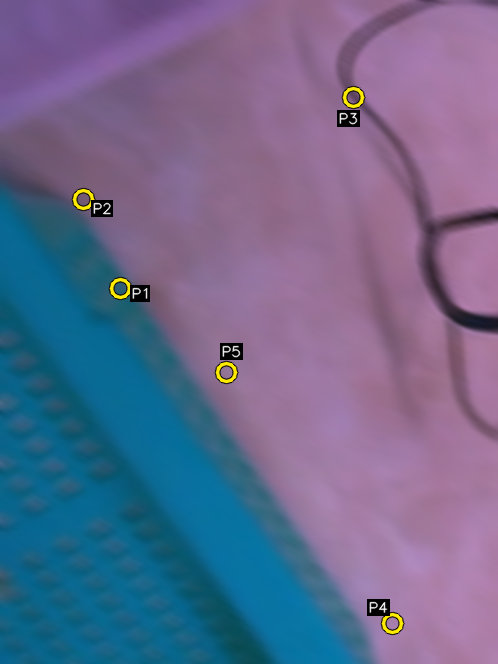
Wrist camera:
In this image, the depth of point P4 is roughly thirty-four centimetres.
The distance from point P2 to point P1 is three centimetres.
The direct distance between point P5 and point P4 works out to eleven centimetres.
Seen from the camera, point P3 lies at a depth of twenty-eight centimetres.
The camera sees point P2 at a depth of thirty-one centimetres.
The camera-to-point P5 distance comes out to thirty-two centimetres.
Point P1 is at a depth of thirty centimetres.
